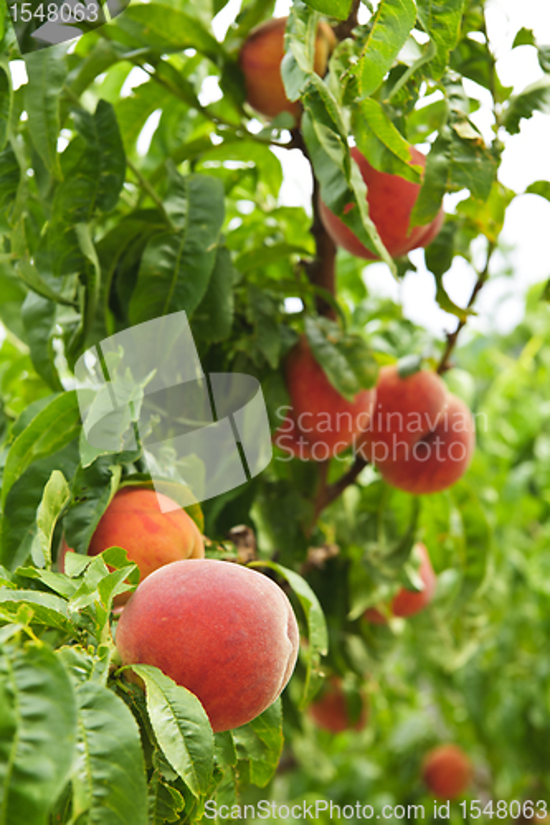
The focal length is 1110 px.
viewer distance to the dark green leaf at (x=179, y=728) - 0.454m
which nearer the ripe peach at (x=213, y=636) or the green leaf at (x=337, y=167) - The ripe peach
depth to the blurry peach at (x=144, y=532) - 0.556m
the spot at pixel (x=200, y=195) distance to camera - 0.659m
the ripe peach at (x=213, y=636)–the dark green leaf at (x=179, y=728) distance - 0.048m
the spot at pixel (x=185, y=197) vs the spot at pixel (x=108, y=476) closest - The spot at pixel (x=108, y=476)
